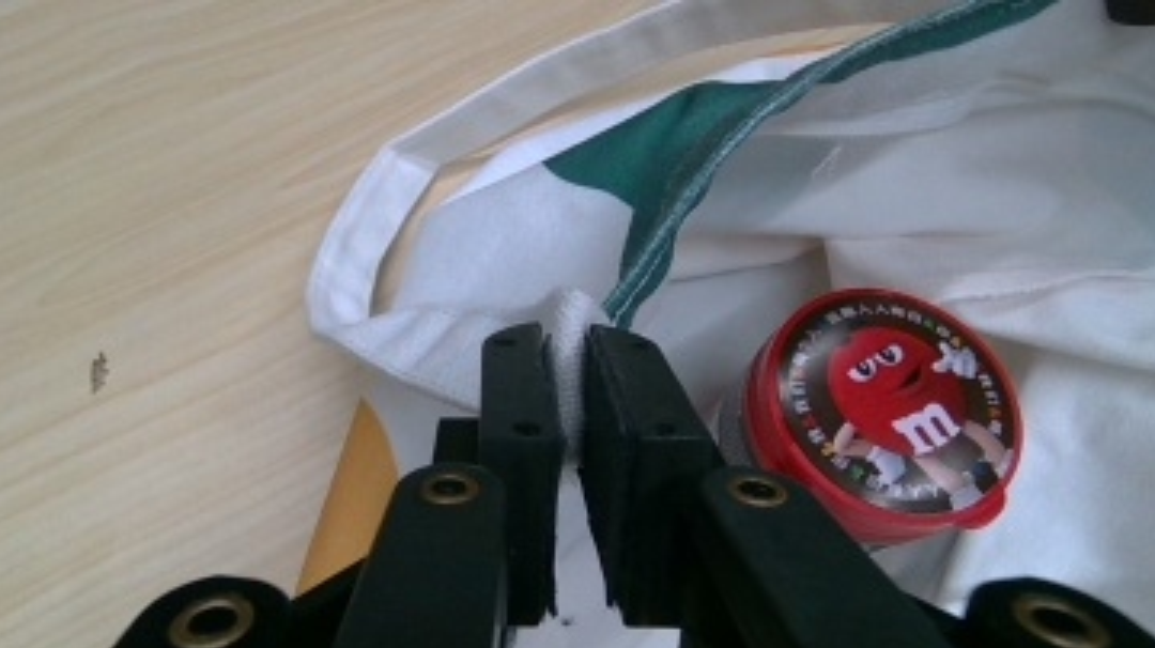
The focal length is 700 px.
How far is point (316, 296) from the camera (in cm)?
24.7
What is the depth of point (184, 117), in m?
0.296
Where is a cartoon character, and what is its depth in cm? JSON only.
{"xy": [890, 376], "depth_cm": 17.2}
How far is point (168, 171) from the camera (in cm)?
28.4
